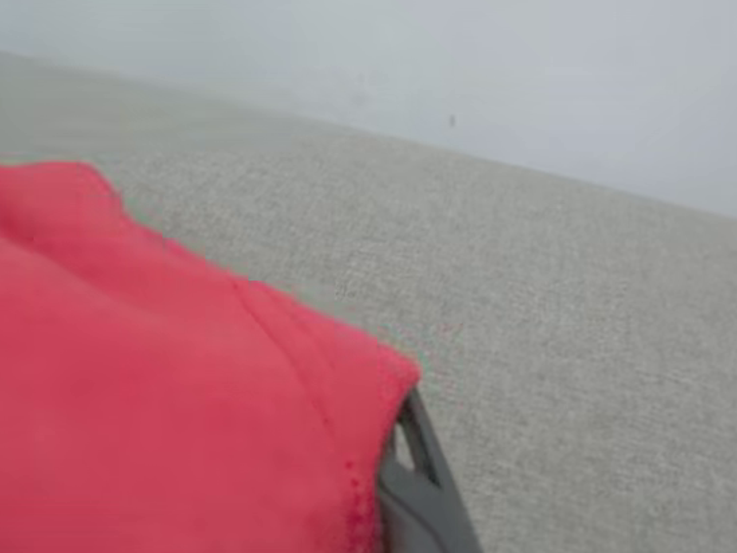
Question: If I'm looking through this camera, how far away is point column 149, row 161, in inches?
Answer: Approximately 11.2in

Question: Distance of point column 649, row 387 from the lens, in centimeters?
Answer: Approximately 21.6cm

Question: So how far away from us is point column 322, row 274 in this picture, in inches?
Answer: Approximately 9.3in

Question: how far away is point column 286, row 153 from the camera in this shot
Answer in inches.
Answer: Approximately 12.3in

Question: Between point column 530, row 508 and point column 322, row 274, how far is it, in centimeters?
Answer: Approximately 10.6cm

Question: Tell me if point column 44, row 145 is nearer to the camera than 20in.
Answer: Yep

